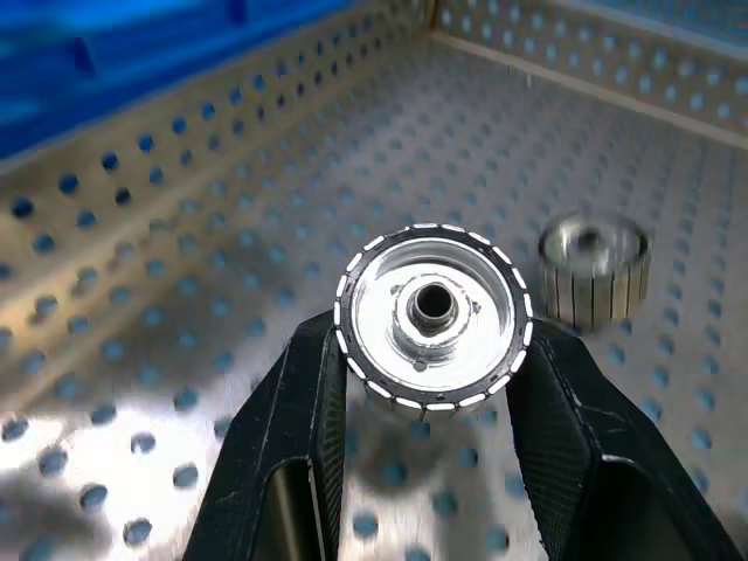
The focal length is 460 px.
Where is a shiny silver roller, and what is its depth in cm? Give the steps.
Location: (435, 309)
Endpoints: (343, 350), (526, 289)
Size in pixels = √((526 − 343)² + (350 − 289)²) = 193 px
Actual size ≈ 3.6 cm
Depth = focal length × actual size / size in pixels = 460 × 3.6 / 193 = 8.6 cm
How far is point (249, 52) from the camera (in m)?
0.204
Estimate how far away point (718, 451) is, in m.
0.136
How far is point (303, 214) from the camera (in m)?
0.185
